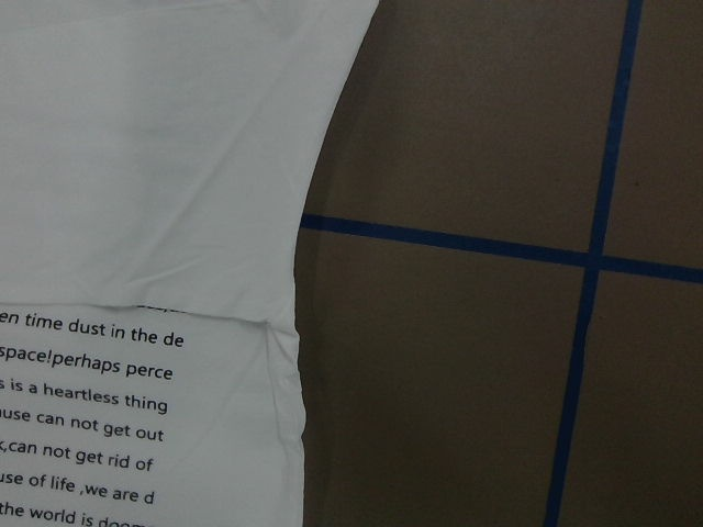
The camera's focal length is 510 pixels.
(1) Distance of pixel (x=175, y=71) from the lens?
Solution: 340 mm
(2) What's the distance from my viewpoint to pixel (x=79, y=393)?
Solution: 342 mm
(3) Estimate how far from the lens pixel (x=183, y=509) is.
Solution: 347 mm
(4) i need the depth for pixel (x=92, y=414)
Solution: 344 mm
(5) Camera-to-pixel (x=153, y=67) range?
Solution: 340 mm
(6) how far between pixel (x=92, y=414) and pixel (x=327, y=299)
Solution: 177 mm
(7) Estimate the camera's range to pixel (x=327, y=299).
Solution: 349 mm
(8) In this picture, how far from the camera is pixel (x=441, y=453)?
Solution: 353 mm
